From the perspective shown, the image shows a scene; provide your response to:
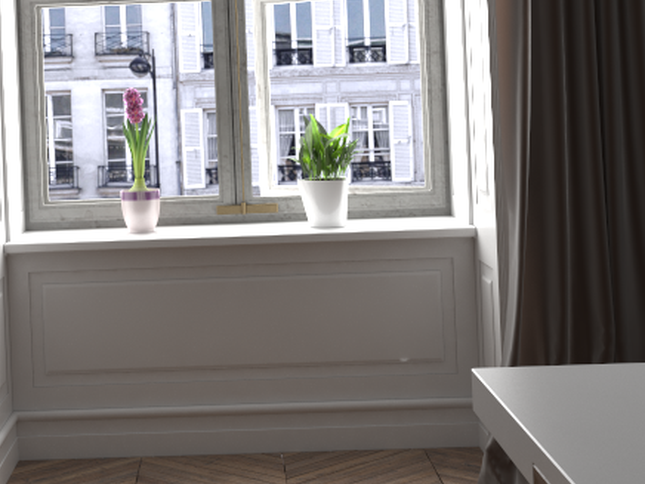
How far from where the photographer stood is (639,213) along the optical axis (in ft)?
12.4

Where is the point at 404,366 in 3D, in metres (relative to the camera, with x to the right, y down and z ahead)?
(0.25, 0.39, 4.25)

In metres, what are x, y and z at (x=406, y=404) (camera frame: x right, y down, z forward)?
(0.25, 0.50, 4.24)

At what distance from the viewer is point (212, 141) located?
7.30 metres

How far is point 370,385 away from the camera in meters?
4.25

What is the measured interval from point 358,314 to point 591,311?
77cm

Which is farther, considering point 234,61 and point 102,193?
point 102,193

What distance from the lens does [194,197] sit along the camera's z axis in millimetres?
4597

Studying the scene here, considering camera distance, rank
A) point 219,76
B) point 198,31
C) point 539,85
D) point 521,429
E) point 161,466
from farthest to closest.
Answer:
point 198,31 > point 219,76 > point 161,466 > point 539,85 > point 521,429

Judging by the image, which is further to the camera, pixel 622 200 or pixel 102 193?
pixel 102 193

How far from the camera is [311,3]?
7242 mm

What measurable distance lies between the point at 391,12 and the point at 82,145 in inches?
73.8

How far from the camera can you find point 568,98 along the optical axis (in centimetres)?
374

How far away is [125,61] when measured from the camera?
7.18 m

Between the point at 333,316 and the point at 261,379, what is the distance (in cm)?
31

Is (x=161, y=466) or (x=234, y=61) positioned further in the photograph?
(x=234, y=61)

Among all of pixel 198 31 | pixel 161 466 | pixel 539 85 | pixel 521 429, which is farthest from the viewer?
pixel 198 31

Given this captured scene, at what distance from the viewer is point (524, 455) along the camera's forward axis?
1574 mm

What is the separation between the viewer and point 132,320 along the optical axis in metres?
4.17

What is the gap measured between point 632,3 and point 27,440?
2260mm

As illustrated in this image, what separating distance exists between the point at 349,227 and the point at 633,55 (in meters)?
1.06

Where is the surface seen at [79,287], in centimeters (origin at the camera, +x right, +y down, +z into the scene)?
(-77, 15, 415)

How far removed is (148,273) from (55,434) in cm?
59
